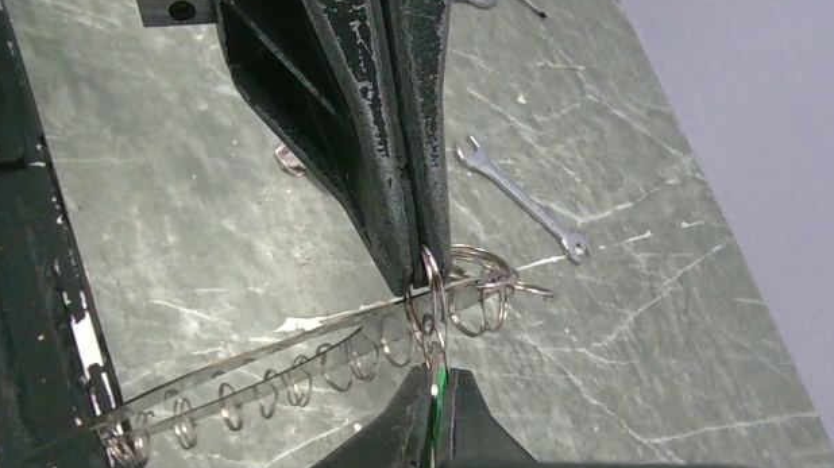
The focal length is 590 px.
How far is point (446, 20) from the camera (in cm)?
11.8
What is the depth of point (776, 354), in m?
0.72
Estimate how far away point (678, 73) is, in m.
0.78
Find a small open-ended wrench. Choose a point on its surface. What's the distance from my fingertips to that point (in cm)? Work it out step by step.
Where the fingertips would meet: pixel (444, 379), depth ~ 14.9 cm
Small open-ended wrench: pixel (474, 159), depth ~ 56.1 cm
Forward = object depth - fingertip depth = 56.1 - 14.9 = 41.2 cm
Right of the fingertips ~ 1.3 cm
Down from the fingertips ~ -15.9 cm
Total distance = sqrt(forward**2 + right**2 + down**2) = sqrt(41.2**2 + 1.3**2 + (-15.9)**2) = 44.2 cm
